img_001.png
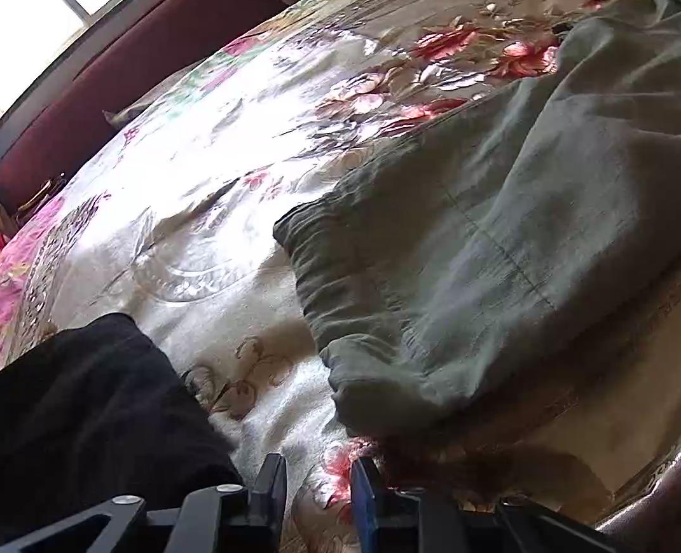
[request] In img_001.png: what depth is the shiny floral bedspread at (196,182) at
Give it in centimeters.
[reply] 49.7 cm
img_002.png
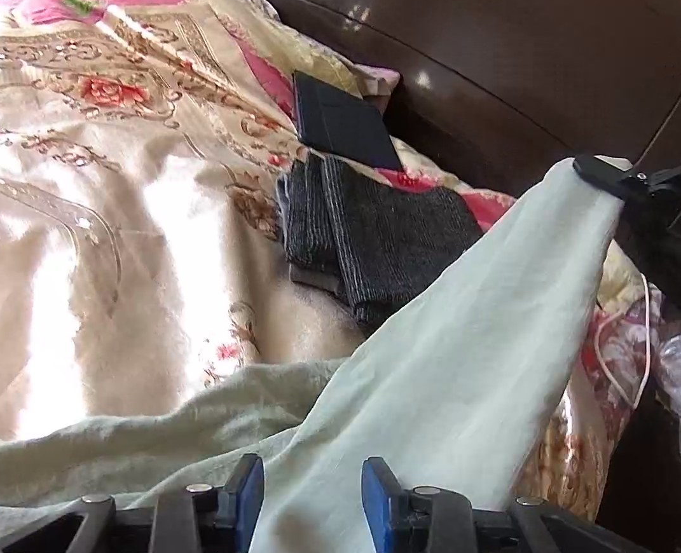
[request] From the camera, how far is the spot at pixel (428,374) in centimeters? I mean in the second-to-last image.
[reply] 17.1 cm
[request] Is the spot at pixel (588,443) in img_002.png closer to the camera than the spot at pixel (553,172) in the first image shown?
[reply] No
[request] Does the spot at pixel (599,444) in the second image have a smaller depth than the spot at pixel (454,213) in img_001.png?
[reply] No
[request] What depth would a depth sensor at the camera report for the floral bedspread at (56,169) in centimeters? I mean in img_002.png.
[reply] 36.8 cm
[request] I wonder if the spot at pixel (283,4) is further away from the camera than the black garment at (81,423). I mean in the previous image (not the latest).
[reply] Yes
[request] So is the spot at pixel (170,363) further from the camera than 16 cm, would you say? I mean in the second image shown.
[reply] Yes
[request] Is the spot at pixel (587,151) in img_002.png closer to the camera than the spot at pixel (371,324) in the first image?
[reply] No
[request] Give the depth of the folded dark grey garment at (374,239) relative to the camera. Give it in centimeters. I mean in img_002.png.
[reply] 41.0 cm
